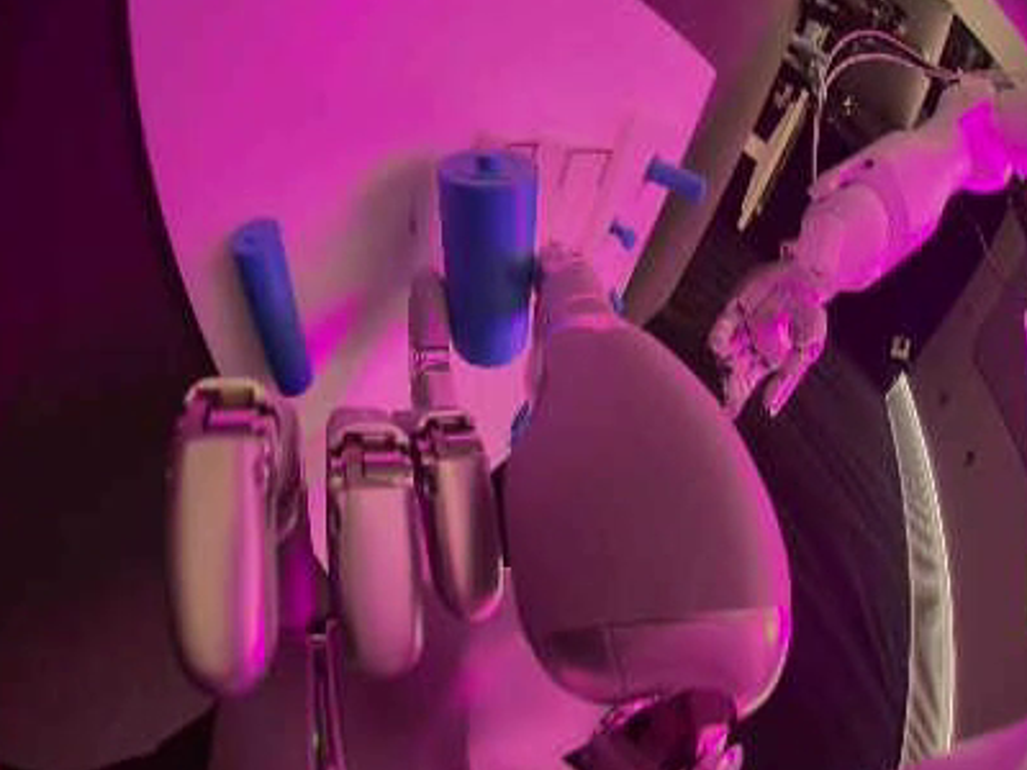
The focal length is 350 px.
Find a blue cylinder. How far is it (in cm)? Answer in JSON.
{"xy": [260, 257], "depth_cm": 7.5}
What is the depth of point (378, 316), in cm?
14.1
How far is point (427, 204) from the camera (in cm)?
12.7
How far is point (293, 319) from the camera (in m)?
0.09
